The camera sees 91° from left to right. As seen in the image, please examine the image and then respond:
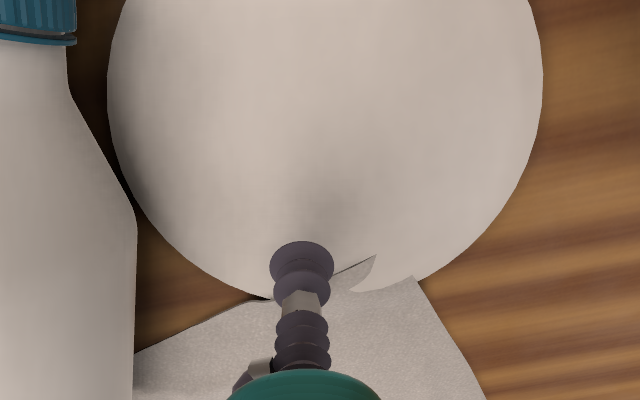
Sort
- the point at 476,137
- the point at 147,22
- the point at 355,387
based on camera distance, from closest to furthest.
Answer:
the point at 355,387 → the point at 147,22 → the point at 476,137

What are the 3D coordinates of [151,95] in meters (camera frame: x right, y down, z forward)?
(-0.062, -0.039, 0.117)

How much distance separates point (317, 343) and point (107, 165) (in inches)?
3.94

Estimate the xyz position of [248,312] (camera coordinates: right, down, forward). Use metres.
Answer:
(-0.042, 0.066, 0.185)

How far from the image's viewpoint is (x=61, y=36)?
92 millimetres

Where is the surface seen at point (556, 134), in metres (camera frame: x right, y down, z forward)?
(0.109, -0.030, 0.146)

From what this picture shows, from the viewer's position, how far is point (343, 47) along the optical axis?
0.113 m

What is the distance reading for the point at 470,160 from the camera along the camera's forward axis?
137 millimetres

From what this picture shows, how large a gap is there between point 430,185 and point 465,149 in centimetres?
2.1

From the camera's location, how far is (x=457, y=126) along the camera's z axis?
0.424ft

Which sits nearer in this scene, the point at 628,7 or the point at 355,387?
the point at 355,387

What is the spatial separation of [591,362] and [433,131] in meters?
0.232

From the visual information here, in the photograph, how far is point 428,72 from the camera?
11.9 centimetres

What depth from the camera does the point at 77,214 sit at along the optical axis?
0.101m

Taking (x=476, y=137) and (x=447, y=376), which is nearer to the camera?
(x=476, y=137)

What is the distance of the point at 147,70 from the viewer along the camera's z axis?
0.113m

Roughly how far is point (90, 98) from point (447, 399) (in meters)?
0.292

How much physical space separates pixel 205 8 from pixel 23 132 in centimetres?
6.6

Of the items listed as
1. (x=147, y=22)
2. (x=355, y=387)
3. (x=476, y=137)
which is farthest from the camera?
(x=476, y=137)

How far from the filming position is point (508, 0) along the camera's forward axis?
11.2 centimetres

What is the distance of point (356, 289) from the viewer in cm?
16.9

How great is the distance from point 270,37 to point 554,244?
0.181 meters
